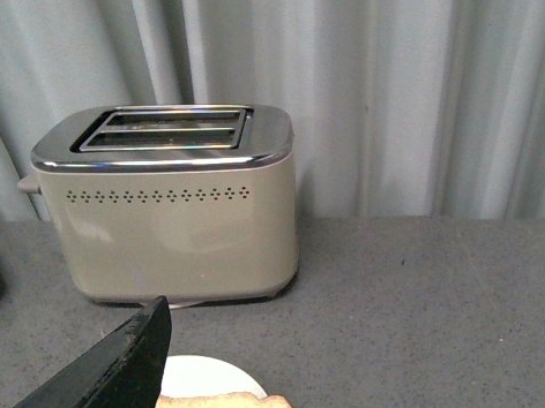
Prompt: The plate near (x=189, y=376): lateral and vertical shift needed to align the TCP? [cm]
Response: 12.1 centimetres to the left, then 27.5 centimetres down

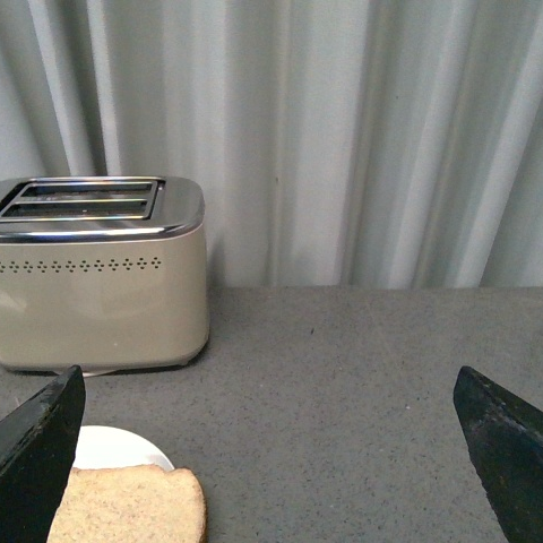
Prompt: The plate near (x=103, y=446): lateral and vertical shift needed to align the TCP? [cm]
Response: 12.0 centimetres to the left, then 27.6 centimetres down

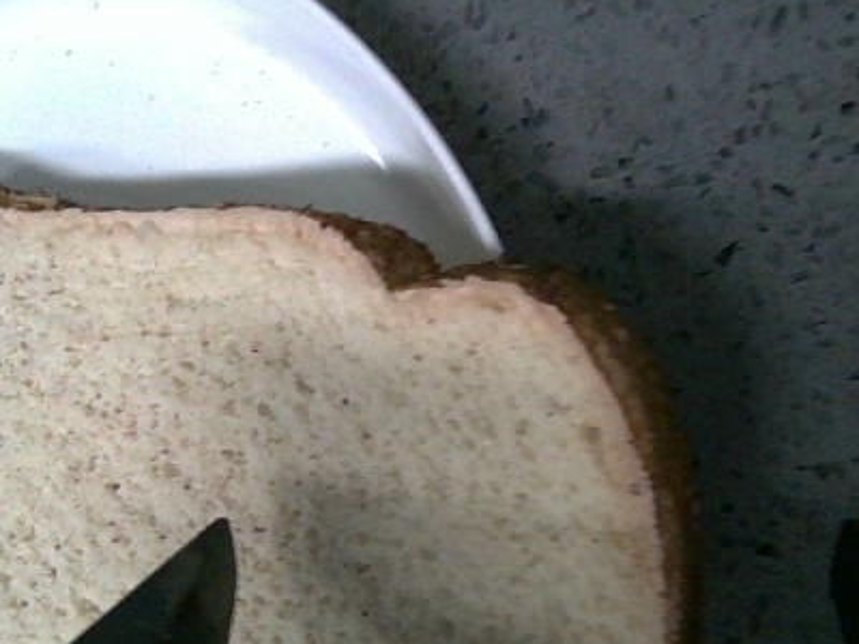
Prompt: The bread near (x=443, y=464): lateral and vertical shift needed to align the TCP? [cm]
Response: 0.8 centimetres to the left, then 0.8 centimetres up

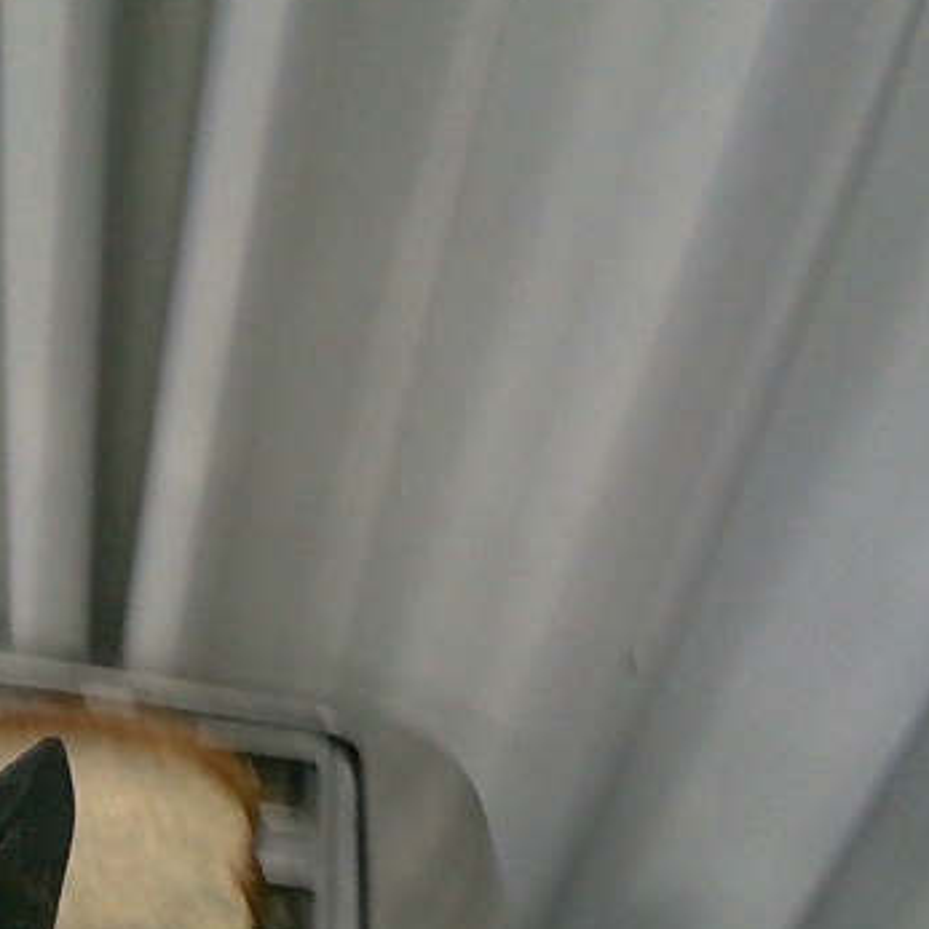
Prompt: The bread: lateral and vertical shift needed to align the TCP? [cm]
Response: 7.1 centimetres to the left, then 15.0 centimetres down

